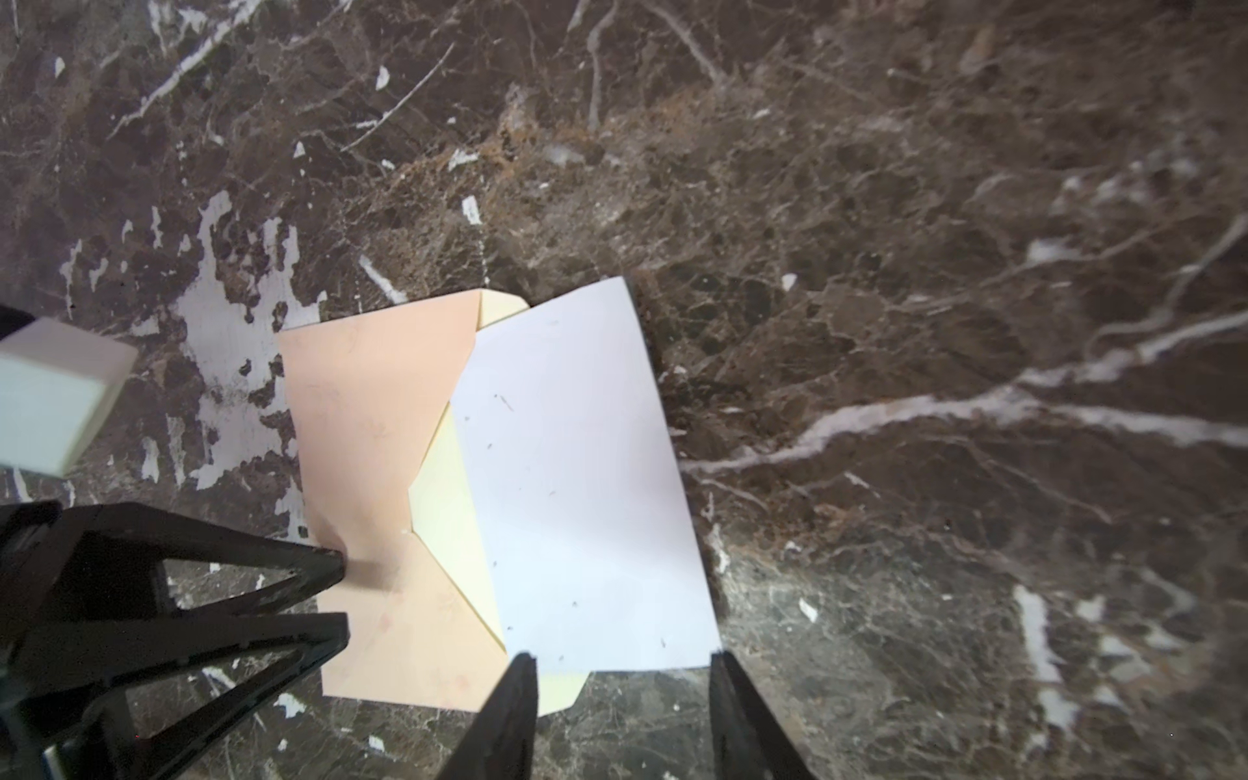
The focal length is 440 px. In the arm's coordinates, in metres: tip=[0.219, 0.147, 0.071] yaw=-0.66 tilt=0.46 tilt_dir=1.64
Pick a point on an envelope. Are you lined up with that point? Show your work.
Envelope: at (374, 366)
Spot straight below the gripper: (673, 521)
Error right in the image ≈ -0.131 m
Error up in the image ≈ 0.048 m
Image right, in the arm's axes = (cos(yaw), sin(yaw)) = (cos(-0.66), sin(-0.66)) = (0.790, -0.613)
Image up, in the arm's axes = (-sin(yaw), cos(yaw)) = (0.613, 0.790)
Move = error right × image right + error up × image up = -0.131 × (0.790, -0.613) + 0.048 × (0.613, 0.790) = (-0.074, 0.118) m
Goal = tip + move = (0.219, 0.147) + (-0.074, 0.118) = (0.145, 0.265) m
Length of the move = √((-0.074)² + 0.118²) = 0.139 m
Lined up (within 0.02 m)? 0.139 ≥ 0.02, so no
